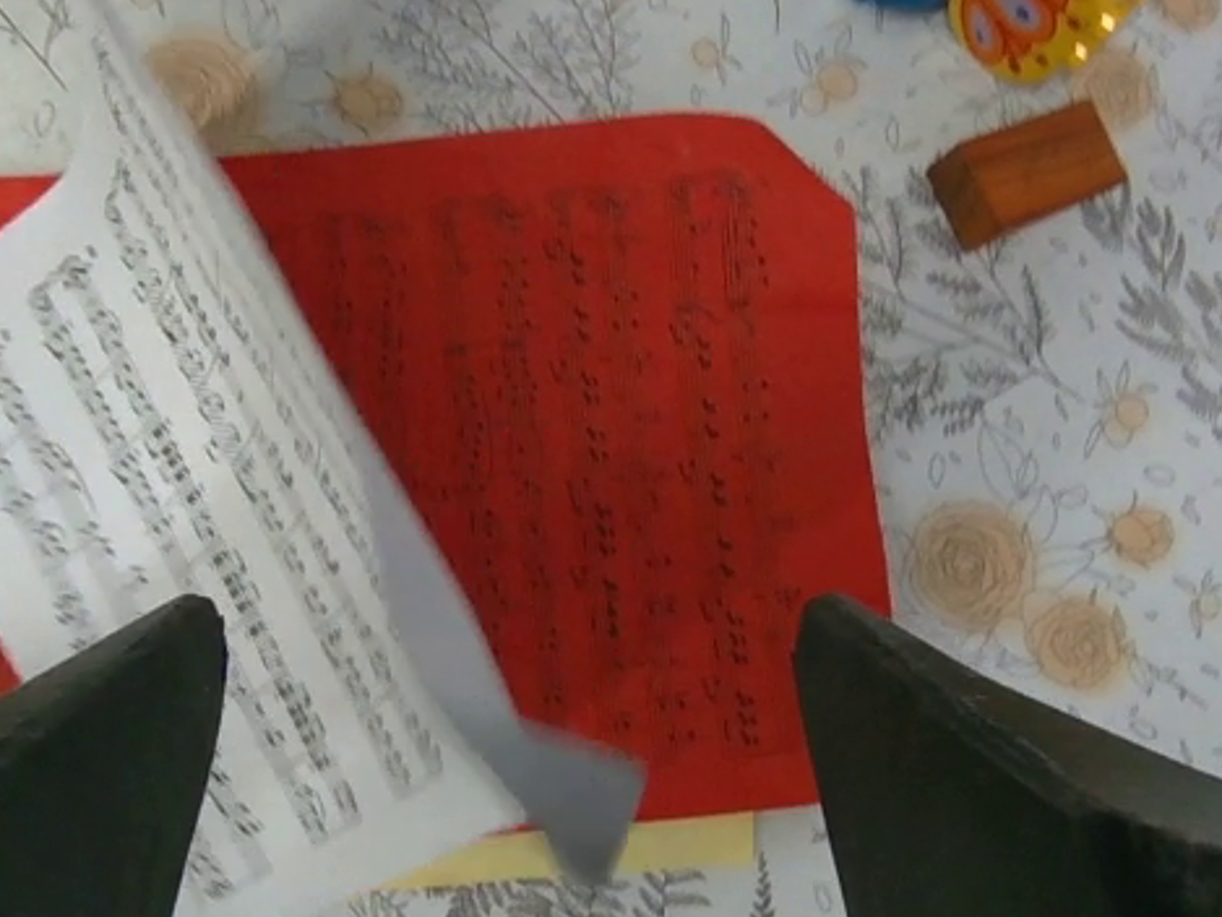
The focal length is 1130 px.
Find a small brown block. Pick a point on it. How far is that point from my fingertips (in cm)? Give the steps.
Where the fingertips would meet: at (507, 620), depth ≈ 14.9 cm
Small brown block: at (1025, 170), depth ≈ 33.5 cm
Forward = object depth - fingertip depth = 33.5 - 14.9 = 18.6 cm
Right of the fingertips ≈ 15.4 cm
Down from the fingertips ≈ -11.1 cm
Distance = √(forward² + right² + down²) = √(18.6² + 15.4² + (-11.1)²) = 26.6 cm
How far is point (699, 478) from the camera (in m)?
0.34
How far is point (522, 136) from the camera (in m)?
0.34
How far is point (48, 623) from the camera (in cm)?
32.7
